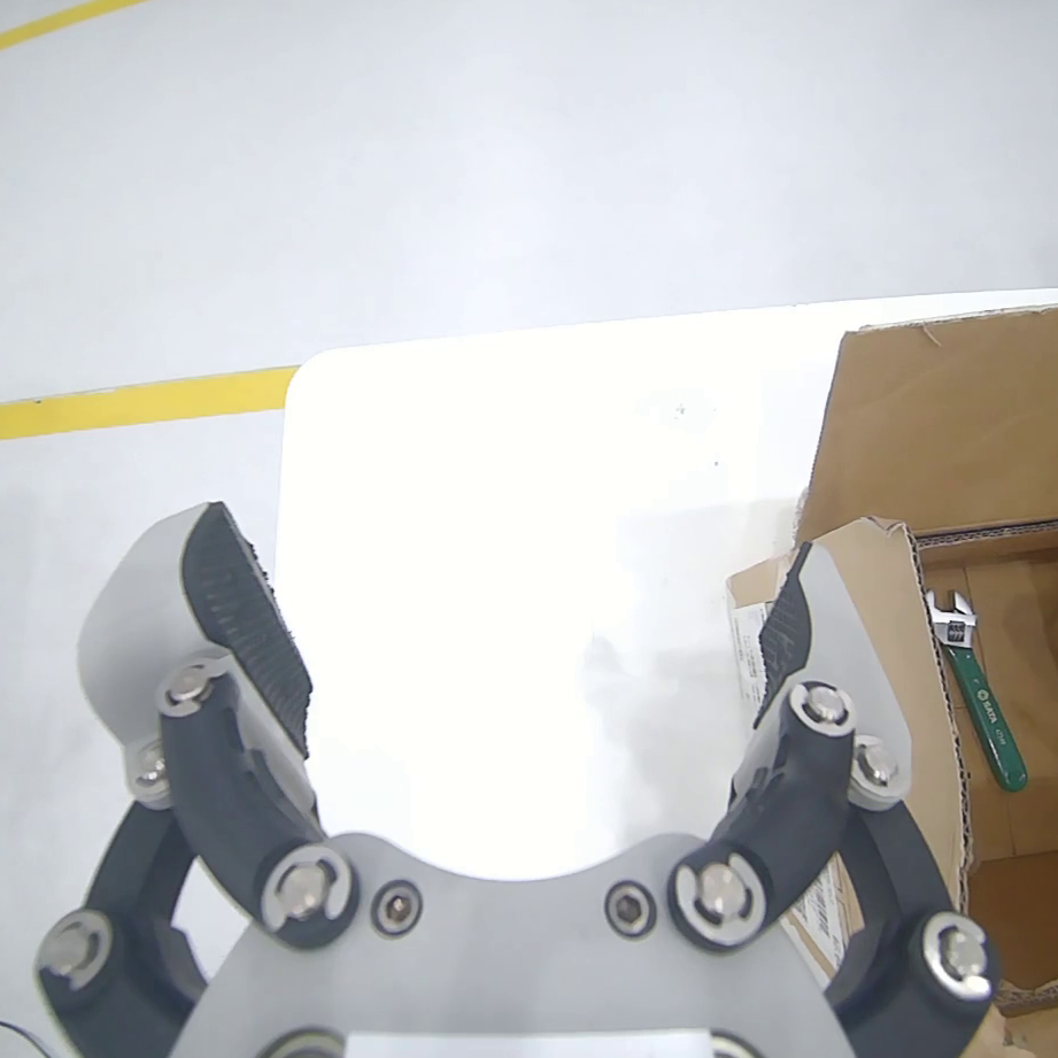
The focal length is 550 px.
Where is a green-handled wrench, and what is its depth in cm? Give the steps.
Pixel: (956, 624)
Edge pixels: (950, 611), (1010, 791)
Span in the image = sqrt((1010 - 950)**2 + (791 - 611)**2) = 190 px
True span ~ 13.5 cm
Distance = focal length * true span / span in the image = 550 * 13.5 / 190 = 39.1 cm
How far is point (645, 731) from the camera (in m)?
0.430
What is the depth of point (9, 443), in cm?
133.2
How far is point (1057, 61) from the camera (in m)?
1.200
